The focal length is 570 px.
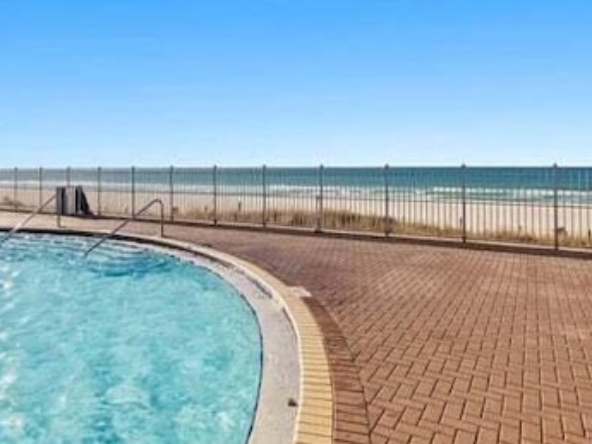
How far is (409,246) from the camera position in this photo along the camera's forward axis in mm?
11766

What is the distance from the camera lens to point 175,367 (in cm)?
578

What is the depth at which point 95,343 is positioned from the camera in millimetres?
6495

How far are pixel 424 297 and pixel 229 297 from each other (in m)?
2.56

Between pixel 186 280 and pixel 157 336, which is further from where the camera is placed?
pixel 186 280

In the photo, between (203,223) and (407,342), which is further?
(203,223)

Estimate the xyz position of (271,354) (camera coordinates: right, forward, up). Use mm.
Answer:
(-233, 5233, -1169)

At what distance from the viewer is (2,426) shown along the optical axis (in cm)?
444

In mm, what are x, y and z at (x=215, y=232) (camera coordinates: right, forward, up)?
(-1988, 13770, -231)

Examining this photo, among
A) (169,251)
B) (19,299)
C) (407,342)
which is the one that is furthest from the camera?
(169,251)

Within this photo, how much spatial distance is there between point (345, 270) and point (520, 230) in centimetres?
618

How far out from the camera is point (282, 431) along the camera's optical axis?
3652 millimetres

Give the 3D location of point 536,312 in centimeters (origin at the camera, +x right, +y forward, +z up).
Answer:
(260, 666, -97)

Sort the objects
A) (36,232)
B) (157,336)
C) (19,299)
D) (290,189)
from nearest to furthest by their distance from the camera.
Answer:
(157,336) → (19,299) → (36,232) → (290,189)

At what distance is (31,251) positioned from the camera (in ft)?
39.4

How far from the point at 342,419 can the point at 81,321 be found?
15.7 ft

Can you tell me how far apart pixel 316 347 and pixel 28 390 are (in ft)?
8.72

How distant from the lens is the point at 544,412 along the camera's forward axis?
4017mm

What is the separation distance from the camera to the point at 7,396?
16.3 ft

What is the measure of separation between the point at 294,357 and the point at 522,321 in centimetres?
265

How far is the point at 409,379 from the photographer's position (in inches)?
176

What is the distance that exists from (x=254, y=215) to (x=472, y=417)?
1220 centimetres

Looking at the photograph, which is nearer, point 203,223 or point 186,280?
point 186,280
